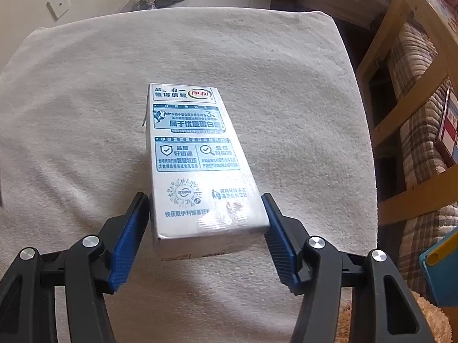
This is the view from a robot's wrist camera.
Question: I need the width of the white milk carton. I need it in cm.
Answer: around 4.7 cm

Question: Tell me how far into the scene the white milk carton sits, measured from the camera. I need it in cm.
Answer: around 9.4 cm

